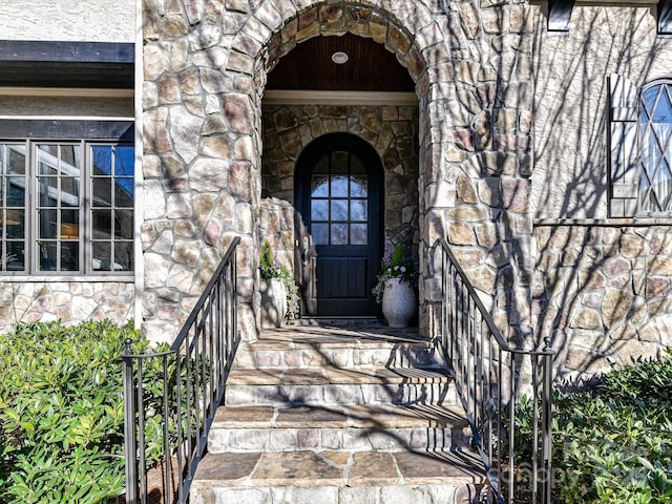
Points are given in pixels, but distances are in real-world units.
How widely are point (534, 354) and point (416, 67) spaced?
2.57 meters

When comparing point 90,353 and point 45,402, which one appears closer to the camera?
point 45,402

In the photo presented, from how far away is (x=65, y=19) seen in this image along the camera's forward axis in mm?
4145

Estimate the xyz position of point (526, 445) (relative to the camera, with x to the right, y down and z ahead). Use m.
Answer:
(1.15, 1.17, 2.50)

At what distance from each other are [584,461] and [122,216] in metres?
4.76

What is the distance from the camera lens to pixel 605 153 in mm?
3809

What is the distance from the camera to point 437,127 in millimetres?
3342

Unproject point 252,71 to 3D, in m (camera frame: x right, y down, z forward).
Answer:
(-0.66, -1.42, 3.29)

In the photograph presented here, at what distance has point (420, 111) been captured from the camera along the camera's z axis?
11.8ft

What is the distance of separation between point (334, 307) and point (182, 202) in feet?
7.73

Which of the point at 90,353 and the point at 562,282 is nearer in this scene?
the point at 90,353

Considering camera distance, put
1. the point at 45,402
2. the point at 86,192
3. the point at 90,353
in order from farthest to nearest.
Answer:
the point at 86,192 > the point at 90,353 > the point at 45,402

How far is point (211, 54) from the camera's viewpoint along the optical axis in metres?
3.25

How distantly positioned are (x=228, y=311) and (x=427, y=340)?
1577 millimetres

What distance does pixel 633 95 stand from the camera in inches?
148

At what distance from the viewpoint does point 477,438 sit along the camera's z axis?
2.53 metres

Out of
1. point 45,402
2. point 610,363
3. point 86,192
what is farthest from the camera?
point 86,192

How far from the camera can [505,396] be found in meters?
3.36

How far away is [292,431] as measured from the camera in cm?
258

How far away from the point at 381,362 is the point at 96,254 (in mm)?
3459

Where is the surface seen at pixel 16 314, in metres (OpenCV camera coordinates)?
(-3.34, 0.65, 4.35)

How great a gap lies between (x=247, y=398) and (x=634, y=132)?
4.03 metres

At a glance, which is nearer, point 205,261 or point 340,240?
point 205,261
